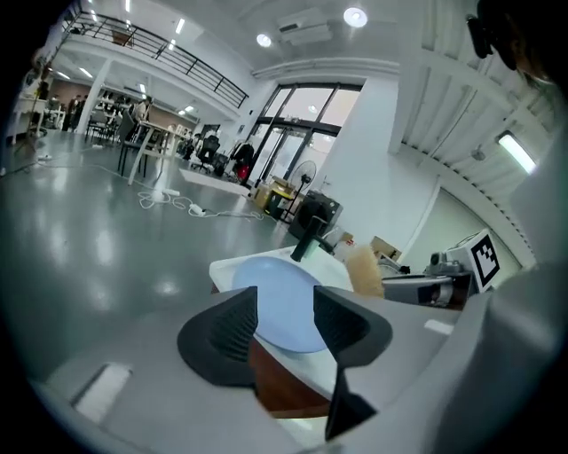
Operator: How far is point column 333, row 185 from me, looking through this camera? Give it in feet.
Robot: 8.9 ft
Operator: how far away is point column 384, row 270 from the camera in this shot
Give it in feet.
Robot: 5.6 ft
Operator: the depth at point column 266, row 177? Give it in feet.
Robot: 13.1 ft
Operator: What's the depth of point column 276, row 206 in this frame? Give it in feet.
Robot: 8.5 ft
